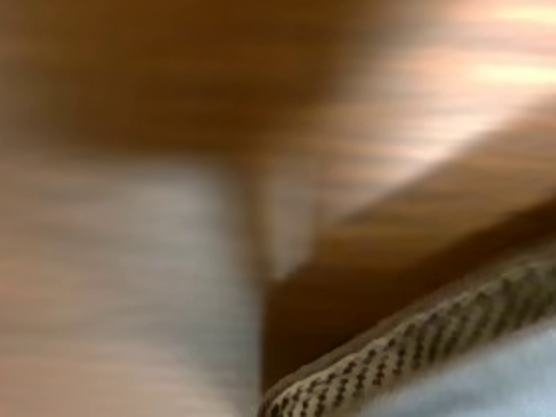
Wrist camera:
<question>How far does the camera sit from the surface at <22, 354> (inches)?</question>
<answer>3.8 inches</answer>
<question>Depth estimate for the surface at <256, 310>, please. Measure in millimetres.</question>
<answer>87 millimetres</answer>
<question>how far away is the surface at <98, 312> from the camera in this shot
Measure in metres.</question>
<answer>0.089 metres</answer>
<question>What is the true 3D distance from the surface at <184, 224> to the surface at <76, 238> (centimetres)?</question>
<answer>1.4 centimetres</answer>
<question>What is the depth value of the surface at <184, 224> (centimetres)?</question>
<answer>7.9 centimetres</answer>
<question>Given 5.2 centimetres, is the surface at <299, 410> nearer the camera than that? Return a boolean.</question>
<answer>false</answer>
